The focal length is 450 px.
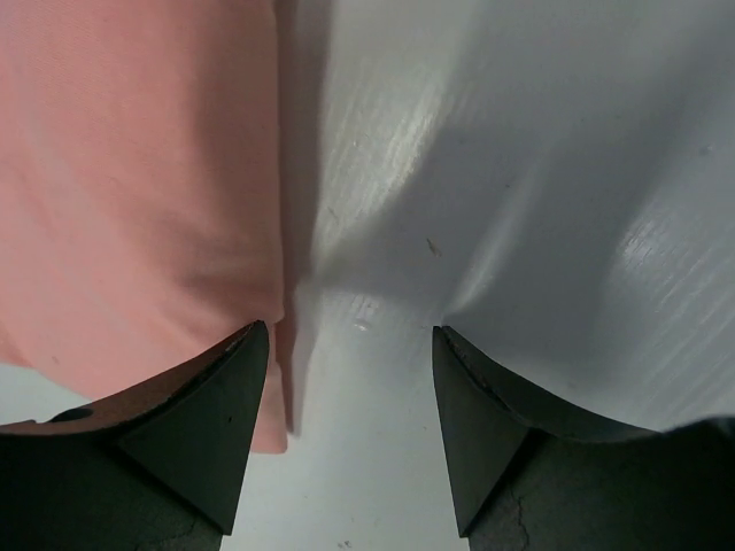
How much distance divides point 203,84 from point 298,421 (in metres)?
0.142

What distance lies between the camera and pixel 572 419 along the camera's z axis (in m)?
0.072

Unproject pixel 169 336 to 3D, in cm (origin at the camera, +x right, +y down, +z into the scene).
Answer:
(-7.2, 2.1, 16.4)

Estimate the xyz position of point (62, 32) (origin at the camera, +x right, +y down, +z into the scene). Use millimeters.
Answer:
(-86, -70, 126)

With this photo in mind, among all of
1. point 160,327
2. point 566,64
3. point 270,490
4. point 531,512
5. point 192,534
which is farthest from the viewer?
point 270,490

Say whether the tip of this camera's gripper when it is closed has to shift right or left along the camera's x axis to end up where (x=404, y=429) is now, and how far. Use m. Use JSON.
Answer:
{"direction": "right", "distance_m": 0.021}

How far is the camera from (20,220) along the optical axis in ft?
0.571

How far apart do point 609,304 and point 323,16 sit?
11.5 cm

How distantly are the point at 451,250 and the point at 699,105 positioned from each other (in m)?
0.070

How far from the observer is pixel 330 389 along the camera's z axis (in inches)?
7.25

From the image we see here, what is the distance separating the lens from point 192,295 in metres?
0.149

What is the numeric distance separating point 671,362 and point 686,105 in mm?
69

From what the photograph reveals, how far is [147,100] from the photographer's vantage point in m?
0.124

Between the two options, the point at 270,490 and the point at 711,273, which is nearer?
the point at 711,273

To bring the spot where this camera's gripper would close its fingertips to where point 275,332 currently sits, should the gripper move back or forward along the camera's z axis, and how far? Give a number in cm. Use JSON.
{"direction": "forward", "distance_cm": 3.4}

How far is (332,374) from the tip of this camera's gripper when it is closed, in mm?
38

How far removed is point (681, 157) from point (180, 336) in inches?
6.28

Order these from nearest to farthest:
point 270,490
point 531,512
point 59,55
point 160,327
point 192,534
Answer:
point 531,512
point 192,534
point 59,55
point 160,327
point 270,490

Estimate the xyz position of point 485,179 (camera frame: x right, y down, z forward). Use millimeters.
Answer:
(34, -28, 127)

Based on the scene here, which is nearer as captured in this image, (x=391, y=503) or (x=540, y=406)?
(x=540, y=406)

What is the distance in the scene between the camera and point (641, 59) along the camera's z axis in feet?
0.334

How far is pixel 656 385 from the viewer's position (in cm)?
12.9

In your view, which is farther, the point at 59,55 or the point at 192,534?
the point at 59,55

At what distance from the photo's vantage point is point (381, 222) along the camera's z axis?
5.70 inches

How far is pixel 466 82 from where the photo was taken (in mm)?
118

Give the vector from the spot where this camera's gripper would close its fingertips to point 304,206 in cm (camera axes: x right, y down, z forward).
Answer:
(-1.5, -4.2, 0.4)

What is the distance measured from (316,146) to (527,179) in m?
0.065
